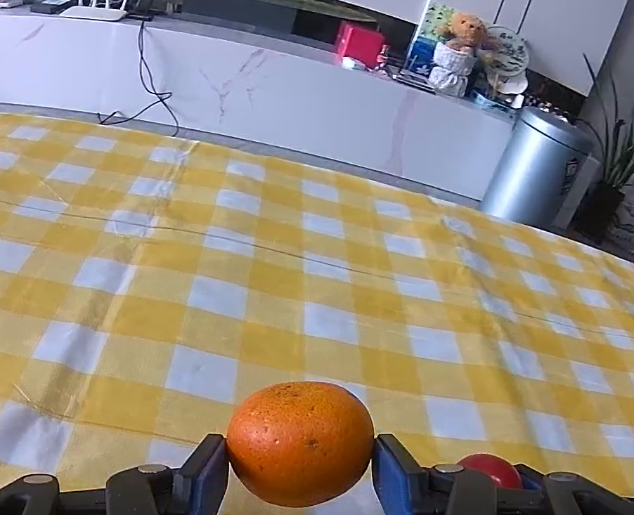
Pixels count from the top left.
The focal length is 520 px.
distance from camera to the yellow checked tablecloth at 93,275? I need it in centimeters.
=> Around 26.1 cm.
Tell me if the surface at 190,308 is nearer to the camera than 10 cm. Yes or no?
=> No.
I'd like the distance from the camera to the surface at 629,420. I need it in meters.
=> Around 0.287 m.
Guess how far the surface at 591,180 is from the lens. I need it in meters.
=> Around 1.845 m.
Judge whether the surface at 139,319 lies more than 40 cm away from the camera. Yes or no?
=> No.
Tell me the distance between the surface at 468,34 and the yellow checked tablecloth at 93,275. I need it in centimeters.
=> Around 170.2 cm.
